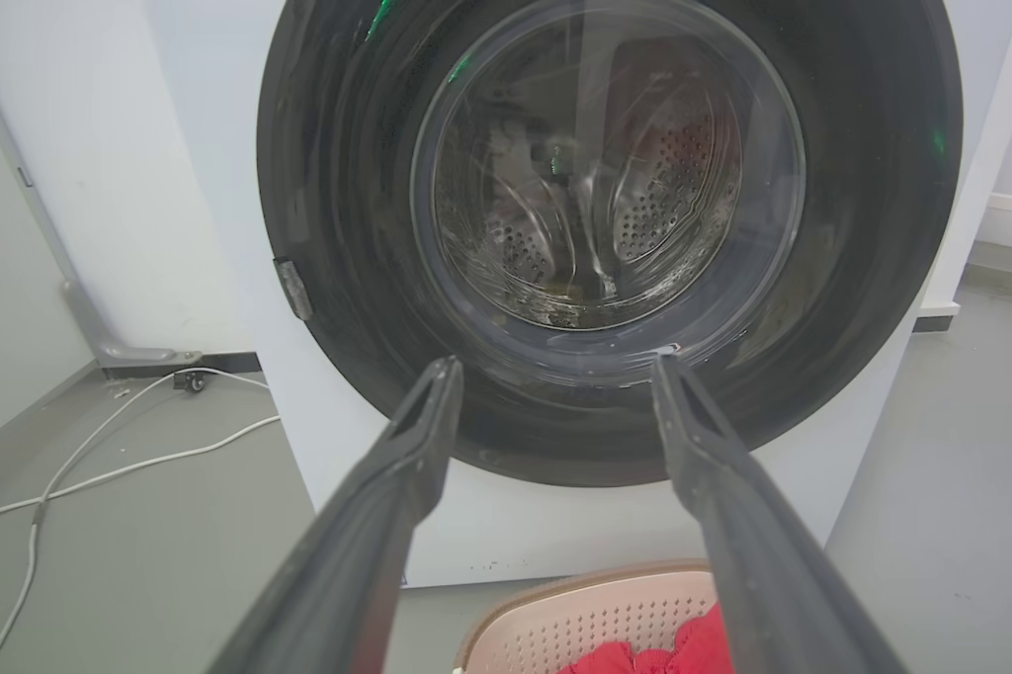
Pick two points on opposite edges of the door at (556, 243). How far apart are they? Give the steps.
True size ≈ 49.1 cm
Opposite edges: (271, 243), (934, 243)
Size in the image = 934 − 271 = 663 px
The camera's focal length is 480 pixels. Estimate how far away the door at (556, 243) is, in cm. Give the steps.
Depth = focal length × true size / size in the image = 480 × 49.1 / 663 = 35.5 cm
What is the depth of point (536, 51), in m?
0.344
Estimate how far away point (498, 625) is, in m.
0.447
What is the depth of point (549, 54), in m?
0.349
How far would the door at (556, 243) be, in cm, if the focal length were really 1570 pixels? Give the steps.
Depth = focal length × true size / size in the image = 1570 × 49.1 / 663 = 116.3 cm
